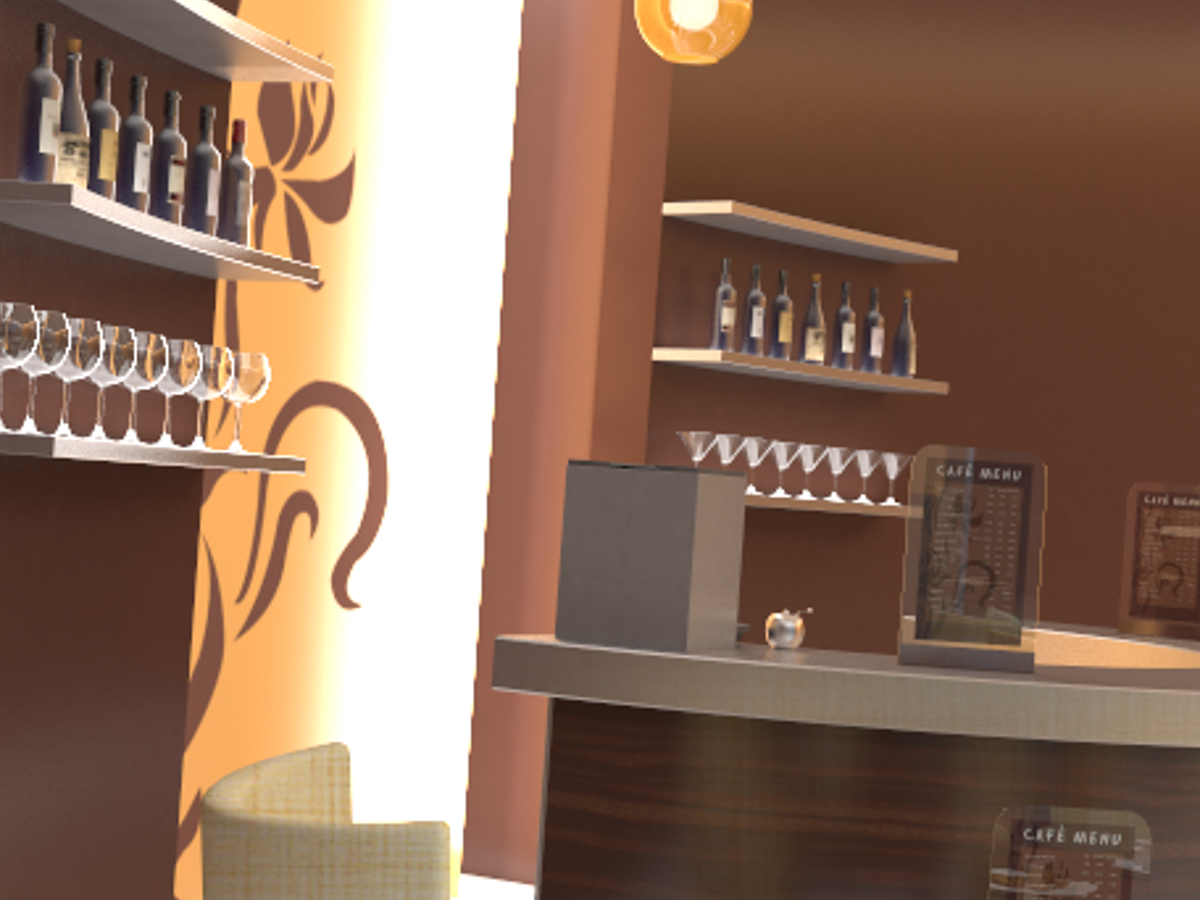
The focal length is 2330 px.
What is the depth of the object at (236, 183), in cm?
502.6
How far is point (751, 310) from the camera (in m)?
7.250
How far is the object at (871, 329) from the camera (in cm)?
776.4
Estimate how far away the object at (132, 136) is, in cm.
455.0
